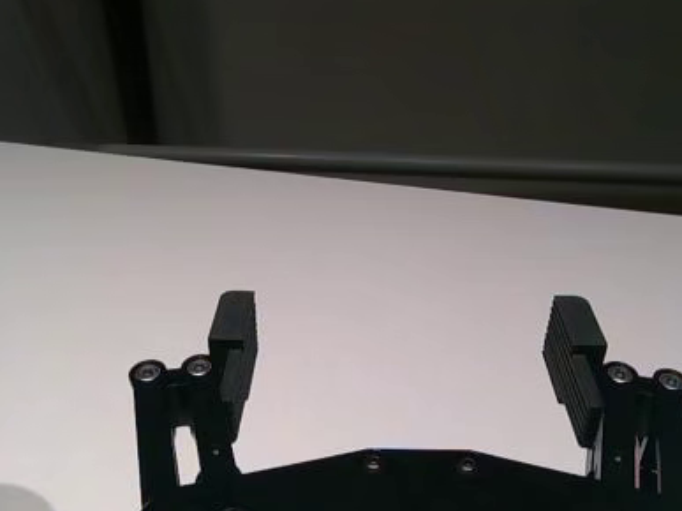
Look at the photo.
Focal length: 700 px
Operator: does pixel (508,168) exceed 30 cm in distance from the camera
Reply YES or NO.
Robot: YES
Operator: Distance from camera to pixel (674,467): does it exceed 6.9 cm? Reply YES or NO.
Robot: YES
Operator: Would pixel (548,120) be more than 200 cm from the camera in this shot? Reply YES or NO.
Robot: NO
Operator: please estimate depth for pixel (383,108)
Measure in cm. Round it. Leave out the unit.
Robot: 94
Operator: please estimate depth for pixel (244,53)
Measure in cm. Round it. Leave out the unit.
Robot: 92
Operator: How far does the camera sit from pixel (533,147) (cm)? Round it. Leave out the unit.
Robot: 95
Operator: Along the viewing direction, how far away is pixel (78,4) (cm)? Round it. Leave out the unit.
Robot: 87
